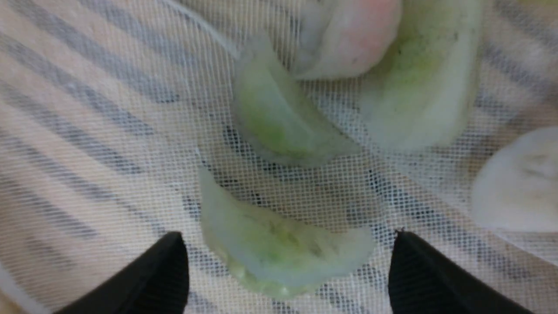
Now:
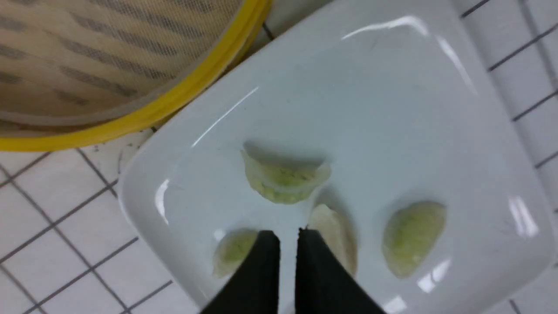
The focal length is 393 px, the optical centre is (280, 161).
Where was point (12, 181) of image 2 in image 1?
out of view
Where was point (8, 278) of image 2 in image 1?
out of view
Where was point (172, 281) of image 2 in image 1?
out of view
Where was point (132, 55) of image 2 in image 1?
out of view
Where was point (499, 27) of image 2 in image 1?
out of view
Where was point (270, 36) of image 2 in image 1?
out of view
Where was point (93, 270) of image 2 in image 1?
out of view
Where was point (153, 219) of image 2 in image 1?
out of view
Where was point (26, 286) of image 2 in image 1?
out of view
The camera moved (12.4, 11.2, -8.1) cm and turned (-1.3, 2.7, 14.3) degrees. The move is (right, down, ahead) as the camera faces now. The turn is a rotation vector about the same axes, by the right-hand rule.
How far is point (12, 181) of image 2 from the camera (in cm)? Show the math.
In image 1: out of view, so can't triangulate
Estimated depth ≈ 24.9 cm
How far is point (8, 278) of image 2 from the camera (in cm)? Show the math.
In image 1: out of view, so can't triangulate
Estimated depth ≈ 26.4 cm
